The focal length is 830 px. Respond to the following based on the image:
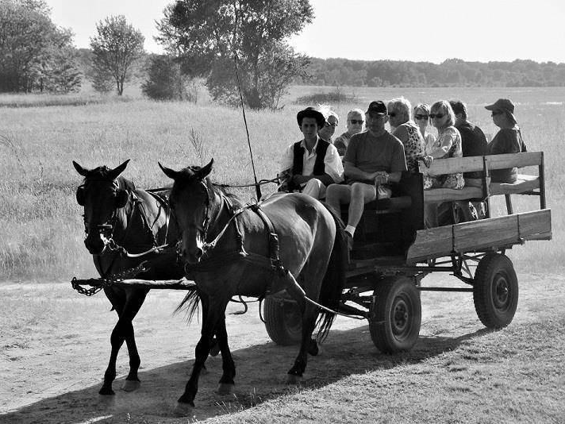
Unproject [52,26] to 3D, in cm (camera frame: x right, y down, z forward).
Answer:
(-2033, -1640, 7370)

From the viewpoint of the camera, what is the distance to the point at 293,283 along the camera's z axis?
6679 mm

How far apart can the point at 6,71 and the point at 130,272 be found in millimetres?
64362

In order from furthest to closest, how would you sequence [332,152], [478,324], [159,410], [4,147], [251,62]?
[251,62], [4,147], [478,324], [332,152], [159,410]

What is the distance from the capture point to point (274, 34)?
51.6 metres

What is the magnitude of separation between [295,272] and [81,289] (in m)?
1.76

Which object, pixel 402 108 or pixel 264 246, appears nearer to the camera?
pixel 264 246

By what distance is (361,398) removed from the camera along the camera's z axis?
6.33 meters

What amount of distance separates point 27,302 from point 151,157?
1144cm

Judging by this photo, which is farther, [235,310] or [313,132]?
[235,310]

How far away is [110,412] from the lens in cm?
615

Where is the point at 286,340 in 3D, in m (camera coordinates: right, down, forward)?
(0.04, 1.31, 8.53)

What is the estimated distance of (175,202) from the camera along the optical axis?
226 inches

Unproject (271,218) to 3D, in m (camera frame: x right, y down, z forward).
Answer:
(-0.09, 0.05, 6.74)

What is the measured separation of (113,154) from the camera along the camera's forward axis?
21970mm

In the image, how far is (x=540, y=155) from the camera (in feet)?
32.0

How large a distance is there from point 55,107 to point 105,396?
39715 millimetres

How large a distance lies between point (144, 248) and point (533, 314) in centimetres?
504

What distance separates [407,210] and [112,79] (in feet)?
224

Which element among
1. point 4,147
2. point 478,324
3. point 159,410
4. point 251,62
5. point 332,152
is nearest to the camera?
point 159,410

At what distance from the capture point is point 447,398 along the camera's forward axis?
613 cm

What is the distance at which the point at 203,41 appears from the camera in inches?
2052

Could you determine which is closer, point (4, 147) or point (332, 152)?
point (332, 152)
